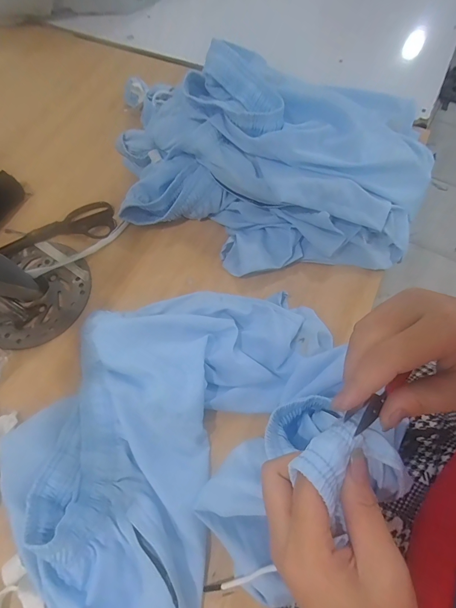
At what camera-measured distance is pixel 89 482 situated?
0.397 m

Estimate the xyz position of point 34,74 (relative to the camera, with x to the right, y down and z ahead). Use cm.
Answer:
(-46.5, -55.1, 79.9)

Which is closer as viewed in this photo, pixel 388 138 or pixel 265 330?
pixel 265 330

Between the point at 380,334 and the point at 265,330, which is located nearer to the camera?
the point at 380,334

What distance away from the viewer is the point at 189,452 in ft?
1.333

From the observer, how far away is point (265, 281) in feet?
1.673

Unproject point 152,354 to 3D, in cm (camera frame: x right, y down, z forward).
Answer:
(-9.7, 6.5, 42.8)

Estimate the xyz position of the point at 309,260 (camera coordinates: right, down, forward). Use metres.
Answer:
(0.126, -0.067, 0.516)

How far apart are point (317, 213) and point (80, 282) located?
1.244 ft

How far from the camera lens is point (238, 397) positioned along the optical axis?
1.434ft

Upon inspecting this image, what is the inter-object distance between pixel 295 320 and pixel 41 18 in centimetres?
93.0

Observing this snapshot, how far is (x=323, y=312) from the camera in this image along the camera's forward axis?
50.7cm

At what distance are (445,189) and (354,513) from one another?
1576 millimetres

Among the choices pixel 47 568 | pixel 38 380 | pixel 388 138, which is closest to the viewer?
pixel 47 568

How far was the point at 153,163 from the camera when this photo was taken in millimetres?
552

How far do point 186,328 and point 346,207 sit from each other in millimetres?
289

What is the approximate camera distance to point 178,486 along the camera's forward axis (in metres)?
0.386

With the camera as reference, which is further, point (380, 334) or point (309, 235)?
point (309, 235)

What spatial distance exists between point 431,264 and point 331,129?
98.0 centimetres

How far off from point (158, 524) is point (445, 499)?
0.294 metres

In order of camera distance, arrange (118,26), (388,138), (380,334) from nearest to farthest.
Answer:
(380,334)
(388,138)
(118,26)

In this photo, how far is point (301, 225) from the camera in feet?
1.658

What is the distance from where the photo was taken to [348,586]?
0.172 metres
